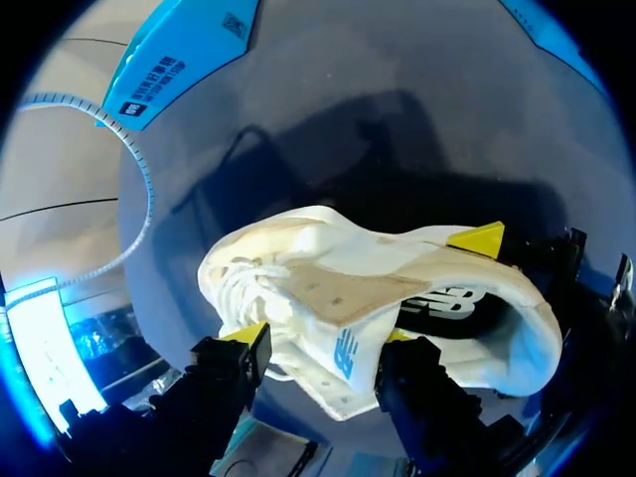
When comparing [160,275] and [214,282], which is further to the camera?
[160,275]

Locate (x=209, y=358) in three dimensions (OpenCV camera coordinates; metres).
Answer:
(-0.043, 0.047, 0.068)

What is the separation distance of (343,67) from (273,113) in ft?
0.294

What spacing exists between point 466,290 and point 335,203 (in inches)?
5.08

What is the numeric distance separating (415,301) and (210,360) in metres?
0.130

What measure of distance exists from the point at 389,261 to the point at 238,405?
93 millimetres

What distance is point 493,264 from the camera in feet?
0.272

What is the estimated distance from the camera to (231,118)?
0.700ft

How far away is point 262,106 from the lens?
19.4 centimetres

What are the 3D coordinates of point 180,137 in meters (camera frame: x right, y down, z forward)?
(-0.221, -0.172, 0.258)

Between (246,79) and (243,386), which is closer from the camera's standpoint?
(243,386)

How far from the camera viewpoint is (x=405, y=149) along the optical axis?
15.2 cm

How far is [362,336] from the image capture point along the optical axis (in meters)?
0.082

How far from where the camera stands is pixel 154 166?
30.1 centimetres

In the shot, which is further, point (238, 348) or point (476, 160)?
point (476, 160)

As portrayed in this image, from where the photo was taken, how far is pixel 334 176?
0.589 ft

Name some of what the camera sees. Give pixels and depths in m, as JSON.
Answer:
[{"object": "blue logo", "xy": [344, 358], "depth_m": 0.084}]

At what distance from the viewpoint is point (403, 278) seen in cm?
8.2
